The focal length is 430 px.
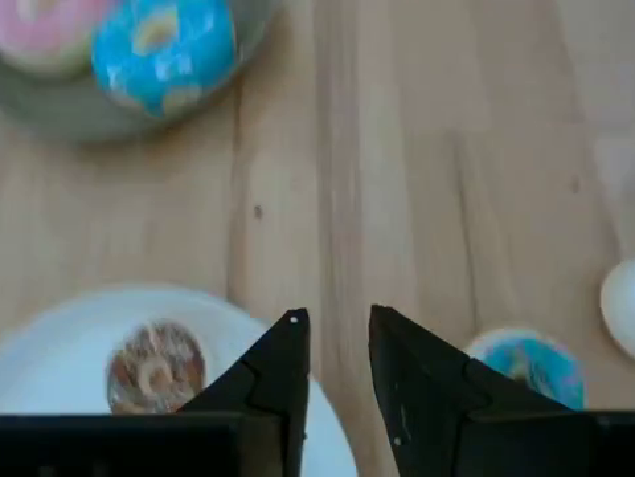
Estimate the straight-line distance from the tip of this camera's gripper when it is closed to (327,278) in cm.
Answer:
10.7

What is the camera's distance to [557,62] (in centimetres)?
25.4

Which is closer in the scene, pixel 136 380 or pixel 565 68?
pixel 136 380

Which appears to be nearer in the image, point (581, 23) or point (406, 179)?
point (406, 179)

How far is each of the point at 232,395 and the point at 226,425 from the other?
0.029 metres

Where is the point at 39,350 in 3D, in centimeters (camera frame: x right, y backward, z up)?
(-13.5, -19.9, -5.4)

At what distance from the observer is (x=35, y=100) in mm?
254

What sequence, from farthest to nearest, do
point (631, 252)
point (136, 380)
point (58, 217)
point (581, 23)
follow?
point (581, 23) → point (58, 217) → point (631, 252) → point (136, 380)

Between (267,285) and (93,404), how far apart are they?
99mm

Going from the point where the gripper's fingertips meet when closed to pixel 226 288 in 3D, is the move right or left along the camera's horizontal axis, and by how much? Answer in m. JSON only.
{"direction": "left", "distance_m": 0.051}

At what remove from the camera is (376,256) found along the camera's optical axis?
8.65 inches

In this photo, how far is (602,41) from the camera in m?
0.258

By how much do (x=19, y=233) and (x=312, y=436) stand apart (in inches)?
7.80

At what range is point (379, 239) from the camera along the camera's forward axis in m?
0.223

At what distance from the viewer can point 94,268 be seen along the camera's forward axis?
22.5cm

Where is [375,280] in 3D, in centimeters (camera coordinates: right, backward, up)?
(2.8, -21.5, -2.1)

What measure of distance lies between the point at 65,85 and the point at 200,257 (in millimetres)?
144

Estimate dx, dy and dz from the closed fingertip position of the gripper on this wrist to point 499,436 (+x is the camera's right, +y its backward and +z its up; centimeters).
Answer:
(1.7, 5.8, -0.3)

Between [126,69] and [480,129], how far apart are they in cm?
19.6

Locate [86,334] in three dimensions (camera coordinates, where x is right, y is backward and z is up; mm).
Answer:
(-112, -201, -47)

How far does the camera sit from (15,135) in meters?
0.259

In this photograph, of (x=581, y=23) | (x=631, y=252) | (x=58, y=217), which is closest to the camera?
(x=631, y=252)

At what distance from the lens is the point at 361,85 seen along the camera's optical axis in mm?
257

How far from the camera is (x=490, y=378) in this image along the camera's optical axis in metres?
0.069

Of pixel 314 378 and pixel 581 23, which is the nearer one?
pixel 314 378

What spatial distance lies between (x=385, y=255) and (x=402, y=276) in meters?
0.014

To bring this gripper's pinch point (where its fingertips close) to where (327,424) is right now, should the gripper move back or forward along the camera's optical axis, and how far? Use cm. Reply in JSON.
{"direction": "forward", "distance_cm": 7.1}
